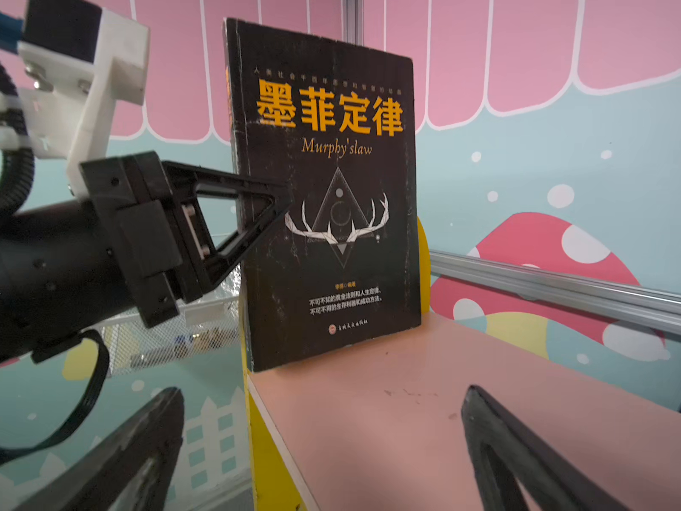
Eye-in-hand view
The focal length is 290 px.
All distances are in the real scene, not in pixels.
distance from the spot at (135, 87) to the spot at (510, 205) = 45 centimetres
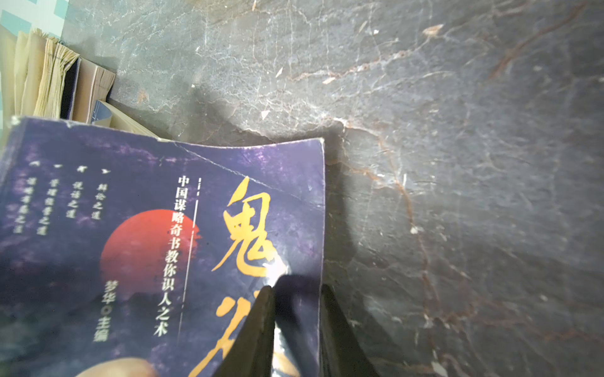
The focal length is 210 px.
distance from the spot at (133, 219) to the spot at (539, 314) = 17 centimetres
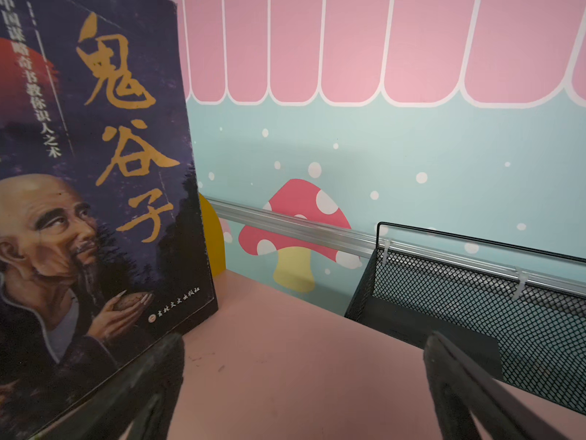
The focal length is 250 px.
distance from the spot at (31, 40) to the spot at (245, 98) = 40 centimetres
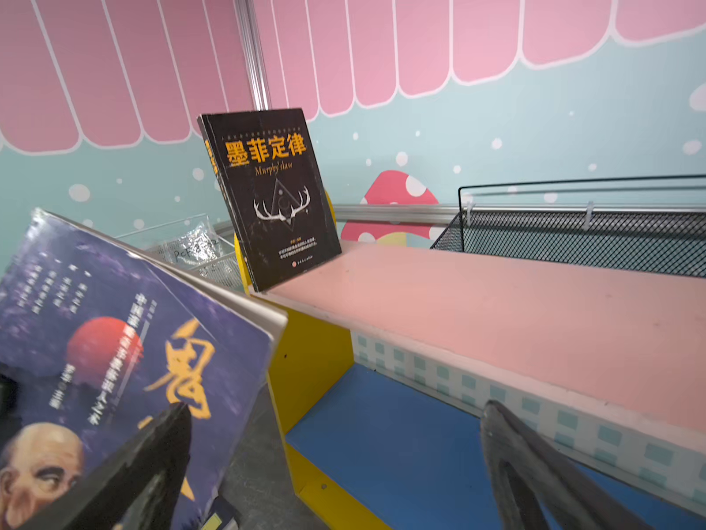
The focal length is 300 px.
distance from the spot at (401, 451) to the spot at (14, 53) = 86 centimetres
